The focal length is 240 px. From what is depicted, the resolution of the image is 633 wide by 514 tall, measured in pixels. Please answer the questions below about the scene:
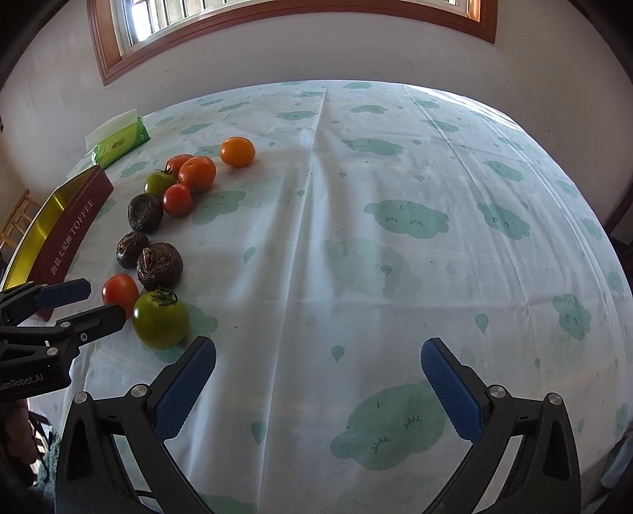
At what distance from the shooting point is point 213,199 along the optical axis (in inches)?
8.48

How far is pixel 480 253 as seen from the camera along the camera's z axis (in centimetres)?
16.4

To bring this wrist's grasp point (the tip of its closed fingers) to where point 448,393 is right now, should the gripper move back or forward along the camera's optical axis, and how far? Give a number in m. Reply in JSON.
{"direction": "back", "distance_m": 0.052}

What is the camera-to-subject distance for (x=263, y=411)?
0.113 metres

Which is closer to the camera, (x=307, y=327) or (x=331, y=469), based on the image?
(x=331, y=469)

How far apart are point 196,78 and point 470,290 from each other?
101.4 centimetres

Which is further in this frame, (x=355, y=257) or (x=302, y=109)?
(x=302, y=109)

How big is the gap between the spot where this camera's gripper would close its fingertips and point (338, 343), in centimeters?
1.3

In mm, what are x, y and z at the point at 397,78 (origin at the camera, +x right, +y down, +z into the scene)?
(262, -625, 589)

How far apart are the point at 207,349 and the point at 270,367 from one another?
0.133ft

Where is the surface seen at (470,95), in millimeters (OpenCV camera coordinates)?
(539, -610, 563)

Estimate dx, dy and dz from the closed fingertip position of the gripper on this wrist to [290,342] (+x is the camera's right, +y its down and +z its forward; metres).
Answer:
(-0.017, 0.006, 0.006)

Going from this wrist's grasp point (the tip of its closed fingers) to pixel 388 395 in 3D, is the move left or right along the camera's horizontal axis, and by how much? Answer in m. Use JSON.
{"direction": "right", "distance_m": 0.037}

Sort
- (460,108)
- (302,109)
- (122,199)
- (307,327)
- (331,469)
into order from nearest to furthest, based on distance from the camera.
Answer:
(331,469), (307,327), (122,199), (302,109), (460,108)

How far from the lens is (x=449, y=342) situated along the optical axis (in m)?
0.128

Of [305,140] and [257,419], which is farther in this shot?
[305,140]

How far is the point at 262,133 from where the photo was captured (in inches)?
11.51

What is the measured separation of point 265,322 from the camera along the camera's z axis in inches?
5.63

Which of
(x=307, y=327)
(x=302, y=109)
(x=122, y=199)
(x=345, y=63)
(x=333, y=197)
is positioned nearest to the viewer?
(x=307, y=327)

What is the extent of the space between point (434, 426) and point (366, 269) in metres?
0.109

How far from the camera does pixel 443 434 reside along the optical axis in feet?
0.318

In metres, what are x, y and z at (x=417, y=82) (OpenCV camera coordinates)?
(0.332, -0.620, 0.583)

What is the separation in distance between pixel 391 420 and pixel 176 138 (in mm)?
483

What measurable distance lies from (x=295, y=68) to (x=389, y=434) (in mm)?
903

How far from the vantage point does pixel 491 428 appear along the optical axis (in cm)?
4.5

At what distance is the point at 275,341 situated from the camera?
5.35 inches

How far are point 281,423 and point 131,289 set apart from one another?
0.454 feet
